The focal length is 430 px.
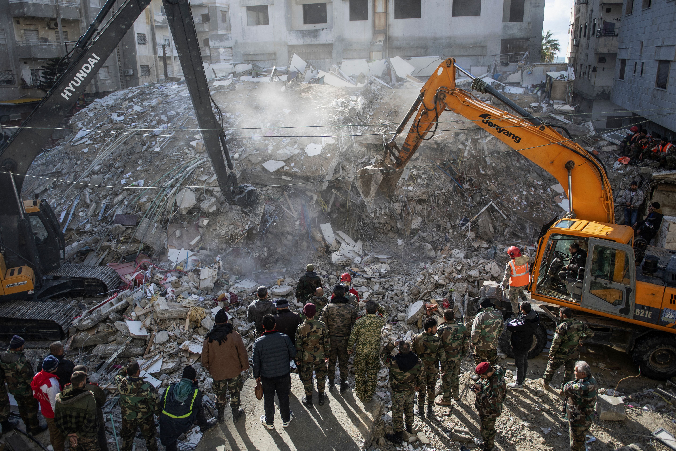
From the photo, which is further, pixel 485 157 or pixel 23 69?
pixel 23 69

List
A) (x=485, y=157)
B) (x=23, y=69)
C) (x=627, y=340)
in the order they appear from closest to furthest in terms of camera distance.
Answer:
1. (x=627, y=340)
2. (x=485, y=157)
3. (x=23, y=69)

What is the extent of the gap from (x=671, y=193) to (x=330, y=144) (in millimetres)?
9286

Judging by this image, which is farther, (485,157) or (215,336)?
(485,157)

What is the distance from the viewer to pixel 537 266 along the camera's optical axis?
701 cm

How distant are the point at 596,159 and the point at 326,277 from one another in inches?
227

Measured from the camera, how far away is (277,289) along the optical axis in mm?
9217

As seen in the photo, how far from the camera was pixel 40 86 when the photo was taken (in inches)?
984

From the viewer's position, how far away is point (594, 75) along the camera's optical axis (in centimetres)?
2878

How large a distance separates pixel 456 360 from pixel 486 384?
81 centimetres

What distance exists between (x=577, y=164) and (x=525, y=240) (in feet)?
16.8

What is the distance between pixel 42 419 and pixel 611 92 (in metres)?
27.8

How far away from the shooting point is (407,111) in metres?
11.1

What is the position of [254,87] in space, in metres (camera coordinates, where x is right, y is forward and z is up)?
(-3.56, 18.19, 5.85)

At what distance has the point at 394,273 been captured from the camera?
1028 centimetres

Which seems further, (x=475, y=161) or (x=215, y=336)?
(x=475, y=161)

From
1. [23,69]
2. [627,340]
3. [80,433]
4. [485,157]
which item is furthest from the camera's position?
[23,69]

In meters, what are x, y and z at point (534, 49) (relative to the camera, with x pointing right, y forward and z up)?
(10.98, 24.59, 9.86)

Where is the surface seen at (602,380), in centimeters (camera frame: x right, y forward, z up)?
(411, 684, -242)

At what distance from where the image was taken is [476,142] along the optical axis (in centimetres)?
1348

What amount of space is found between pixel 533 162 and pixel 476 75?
1202cm

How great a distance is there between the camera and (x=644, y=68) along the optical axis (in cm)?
1843

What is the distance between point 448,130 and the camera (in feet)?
41.9
